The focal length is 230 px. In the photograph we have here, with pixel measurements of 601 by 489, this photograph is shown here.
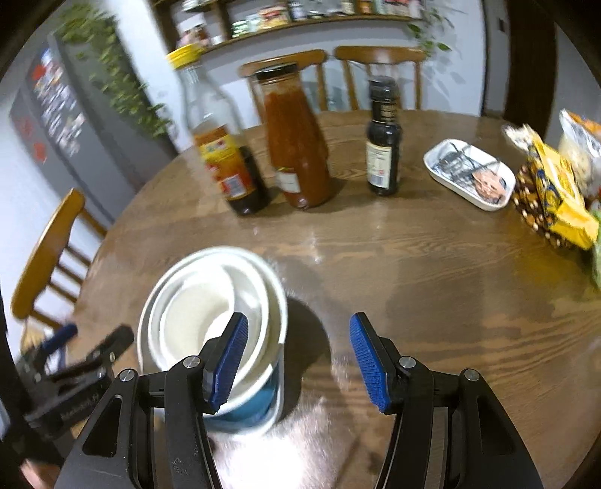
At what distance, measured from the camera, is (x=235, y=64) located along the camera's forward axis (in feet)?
3.051

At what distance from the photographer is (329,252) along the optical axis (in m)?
0.261

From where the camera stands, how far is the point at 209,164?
9.93 inches

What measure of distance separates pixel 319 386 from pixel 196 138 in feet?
0.946

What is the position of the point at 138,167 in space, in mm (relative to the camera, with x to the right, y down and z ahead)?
(-880, -496, 983)

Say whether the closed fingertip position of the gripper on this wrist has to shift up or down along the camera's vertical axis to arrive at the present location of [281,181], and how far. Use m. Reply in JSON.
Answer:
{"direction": "up", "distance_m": 0.129}

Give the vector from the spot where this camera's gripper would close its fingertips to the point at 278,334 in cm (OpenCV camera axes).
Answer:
(-1.5, 1.5, 1.9)

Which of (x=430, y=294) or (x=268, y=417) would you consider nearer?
(x=268, y=417)

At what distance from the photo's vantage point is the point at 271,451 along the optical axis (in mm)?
152

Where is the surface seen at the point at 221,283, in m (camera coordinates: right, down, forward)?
(-0.065, 0.022, 0.187)

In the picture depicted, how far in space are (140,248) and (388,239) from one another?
16.03 inches

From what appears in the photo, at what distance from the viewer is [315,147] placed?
0.239 meters

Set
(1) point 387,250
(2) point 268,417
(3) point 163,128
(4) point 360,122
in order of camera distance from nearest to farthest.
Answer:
(2) point 268,417 < (1) point 387,250 < (4) point 360,122 < (3) point 163,128

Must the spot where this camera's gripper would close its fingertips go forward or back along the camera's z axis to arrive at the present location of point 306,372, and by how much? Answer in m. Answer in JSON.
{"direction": "forward", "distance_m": 0.062}

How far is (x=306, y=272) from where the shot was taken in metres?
0.253

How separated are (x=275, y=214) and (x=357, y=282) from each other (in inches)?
5.94

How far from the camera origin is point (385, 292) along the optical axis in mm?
220

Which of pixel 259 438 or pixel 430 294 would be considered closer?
pixel 259 438

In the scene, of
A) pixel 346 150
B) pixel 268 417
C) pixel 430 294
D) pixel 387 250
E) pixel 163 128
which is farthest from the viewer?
pixel 163 128

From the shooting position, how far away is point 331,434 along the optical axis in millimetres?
154

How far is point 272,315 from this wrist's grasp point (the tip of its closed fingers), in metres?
0.033

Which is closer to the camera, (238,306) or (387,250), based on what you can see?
(238,306)

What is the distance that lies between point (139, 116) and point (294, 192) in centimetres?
124.5

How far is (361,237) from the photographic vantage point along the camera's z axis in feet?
0.867

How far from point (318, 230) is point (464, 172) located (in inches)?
9.55

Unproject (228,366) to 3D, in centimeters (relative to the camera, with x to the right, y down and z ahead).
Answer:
(-2.8, 4.4, 8.2)

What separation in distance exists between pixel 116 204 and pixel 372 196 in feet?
4.630
